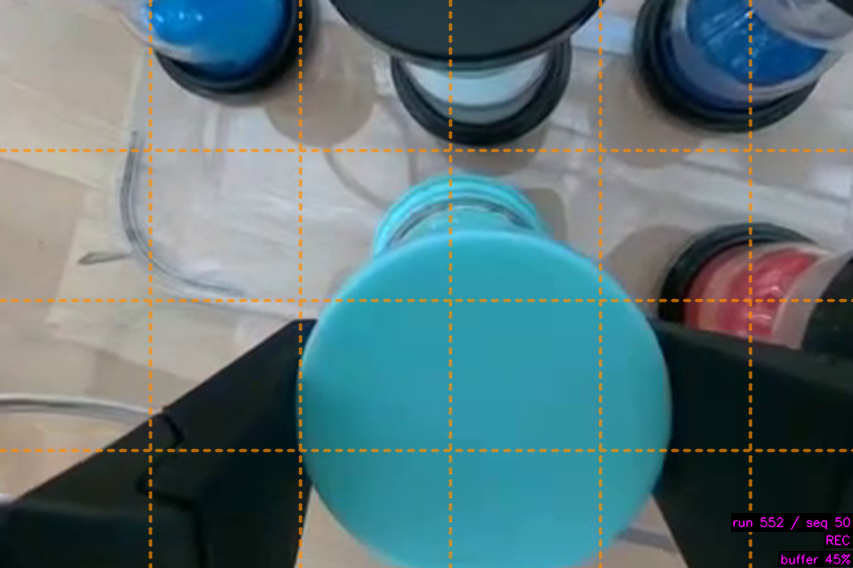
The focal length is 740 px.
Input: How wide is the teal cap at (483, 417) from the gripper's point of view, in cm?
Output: Close to 4.2cm.
